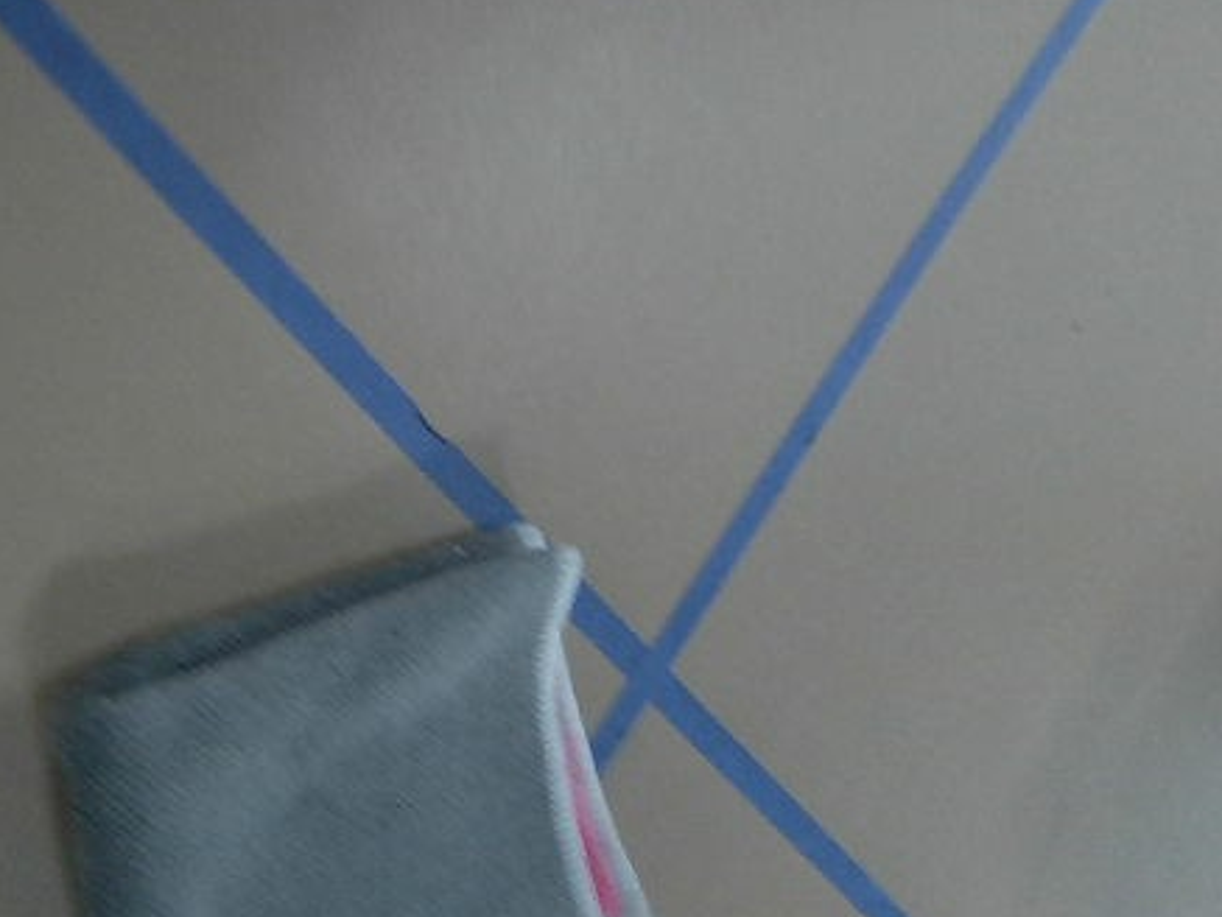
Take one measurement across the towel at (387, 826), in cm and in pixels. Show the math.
Physical size ≈ 12.9 cm
Edges: (79, 888), (597, 785)
Size in the image = √((597 - 79)² + (888 - 785)²) = 528 px
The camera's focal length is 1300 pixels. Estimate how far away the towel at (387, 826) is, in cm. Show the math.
Depth = focal length · physical size / size in the image = 1300 · 12.9 / 528 = 31.8 cm
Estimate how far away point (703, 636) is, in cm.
35.6
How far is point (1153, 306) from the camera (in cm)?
44.4
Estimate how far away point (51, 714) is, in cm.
27.8
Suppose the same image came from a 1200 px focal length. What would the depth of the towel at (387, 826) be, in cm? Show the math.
Depth = focal length · physical size / size in the image = 1200 · 12.9 / 528 = 29.3 cm
